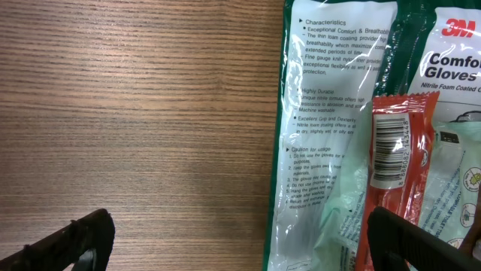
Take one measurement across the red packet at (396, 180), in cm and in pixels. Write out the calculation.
Physical size ~ 2.6 cm
Edge pixels: (369, 178), (425, 184)
Size in the image = sqrt((425 - 369)**2 + (184 - 178)**2) = 56 px
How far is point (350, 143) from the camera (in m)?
0.139
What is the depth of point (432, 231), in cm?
12.9
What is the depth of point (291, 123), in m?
0.134
